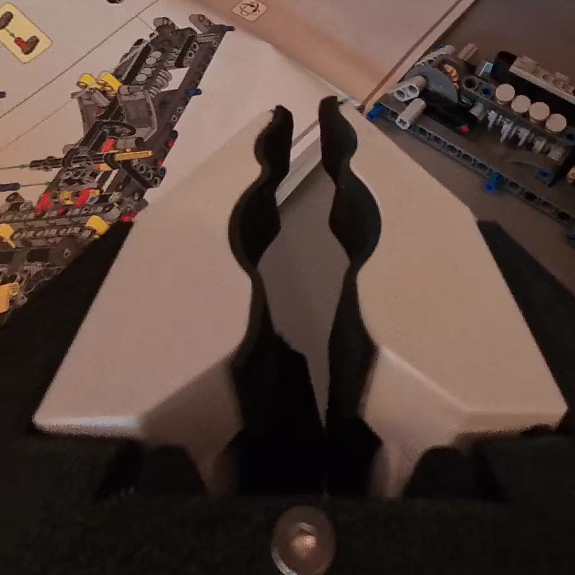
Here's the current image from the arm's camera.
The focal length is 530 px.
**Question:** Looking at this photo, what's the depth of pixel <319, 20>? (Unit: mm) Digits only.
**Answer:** 272

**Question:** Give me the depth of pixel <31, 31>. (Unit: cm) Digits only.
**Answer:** 23.8

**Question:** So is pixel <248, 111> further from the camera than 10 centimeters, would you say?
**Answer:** yes

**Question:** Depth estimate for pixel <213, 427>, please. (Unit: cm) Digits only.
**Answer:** 7.4

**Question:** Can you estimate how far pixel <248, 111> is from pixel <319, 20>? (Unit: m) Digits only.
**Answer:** 0.090

